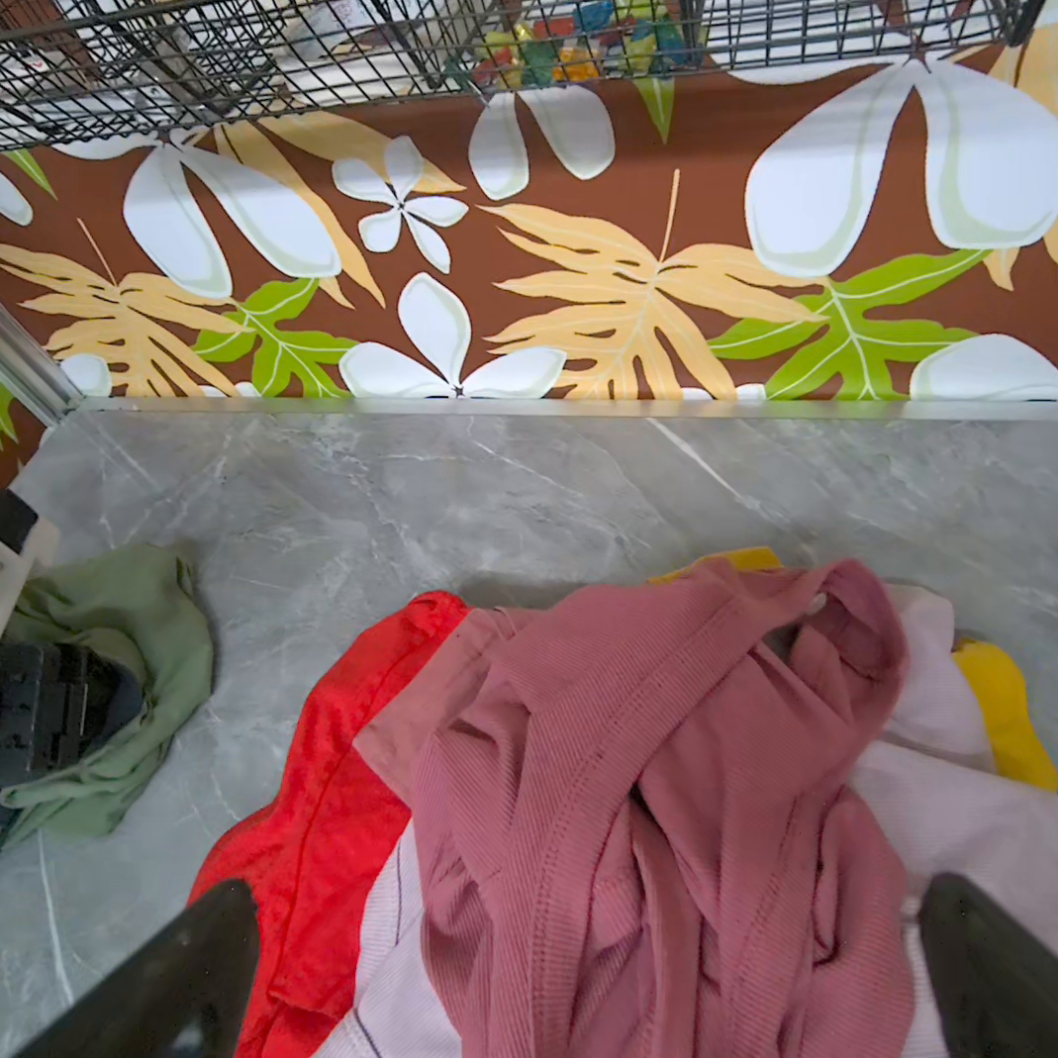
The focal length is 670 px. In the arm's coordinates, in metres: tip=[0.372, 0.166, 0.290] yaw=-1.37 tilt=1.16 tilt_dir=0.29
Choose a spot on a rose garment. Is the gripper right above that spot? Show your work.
Rose garment: pixel (664, 816)
Going straight down, the gripper lands at: (666, 1024)
Gap right in the image ~ 0.005 m
Gap up in the image ~ 0.057 m
Image right, in the arm's axes = (cos(yaw), sin(yaw)) = (cos(-1.37), sin(-1.37)) = (0.199, -0.980)
Image up, in the arm's axes = (-sin(yaw), cos(yaw)) = (0.980, 0.199)
Move = gap right * image right + gap up * image up = 0.005 * (0.199, -0.980) + 0.057 * (0.980, 0.199) = (0.057, 0.006) m
Goal = tip + move = (0.372, 0.166) + (0.057, 0.006) = (0.429, 0.172) m
Length of the move = sqrt(0.057**2 + 0.006**2) = 0.057 m
Lined up (within 0.02 m)? 0.057 >= 0.02, so no
